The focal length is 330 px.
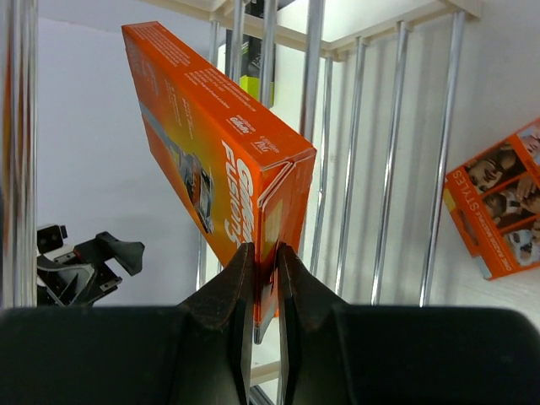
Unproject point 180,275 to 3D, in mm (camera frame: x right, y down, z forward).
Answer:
(-246, 209, 936)

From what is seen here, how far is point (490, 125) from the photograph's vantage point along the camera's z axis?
0.970 feet

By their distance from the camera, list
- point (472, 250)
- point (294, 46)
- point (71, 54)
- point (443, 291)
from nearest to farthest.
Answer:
point (472, 250), point (443, 291), point (294, 46), point (71, 54)

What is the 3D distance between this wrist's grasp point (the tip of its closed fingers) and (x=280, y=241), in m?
0.010

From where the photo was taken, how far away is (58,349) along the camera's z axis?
0.101 ft

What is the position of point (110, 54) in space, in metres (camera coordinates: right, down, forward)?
(-0.371, -0.345, 0.771)

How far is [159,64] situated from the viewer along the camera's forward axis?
0.559 feet

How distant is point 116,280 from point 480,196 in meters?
0.534

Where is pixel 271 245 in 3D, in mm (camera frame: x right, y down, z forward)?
(1, 18, 138)

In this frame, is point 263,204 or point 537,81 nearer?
point 263,204

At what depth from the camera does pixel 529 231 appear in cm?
25.0

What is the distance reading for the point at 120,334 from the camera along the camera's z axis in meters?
0.032

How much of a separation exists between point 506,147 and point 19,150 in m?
0.375

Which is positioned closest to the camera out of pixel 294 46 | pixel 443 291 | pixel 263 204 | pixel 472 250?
pixel 263 204

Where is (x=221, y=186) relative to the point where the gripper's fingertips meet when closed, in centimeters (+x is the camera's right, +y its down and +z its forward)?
(-1.8, -2.6, 0.2)

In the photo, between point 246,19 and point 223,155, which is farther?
point 246,19

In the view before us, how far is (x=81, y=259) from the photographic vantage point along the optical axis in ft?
1.806

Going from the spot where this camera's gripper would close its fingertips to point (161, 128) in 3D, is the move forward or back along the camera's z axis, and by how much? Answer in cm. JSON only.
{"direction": "forward", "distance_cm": 6.5}

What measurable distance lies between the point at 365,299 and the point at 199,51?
2.405 ft

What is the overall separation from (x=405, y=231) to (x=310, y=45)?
24.1 centimetres

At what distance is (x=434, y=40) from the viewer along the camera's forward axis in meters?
0.341

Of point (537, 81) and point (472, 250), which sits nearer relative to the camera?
point (537, 81)

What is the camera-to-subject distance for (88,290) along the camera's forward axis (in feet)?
1.630

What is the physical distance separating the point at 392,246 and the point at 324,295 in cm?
32.9

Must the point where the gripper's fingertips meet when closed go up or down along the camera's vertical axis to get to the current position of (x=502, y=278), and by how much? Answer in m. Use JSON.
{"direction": "down", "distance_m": 0.049}

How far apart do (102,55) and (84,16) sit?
0.084 meters

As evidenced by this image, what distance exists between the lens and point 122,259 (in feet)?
1.847
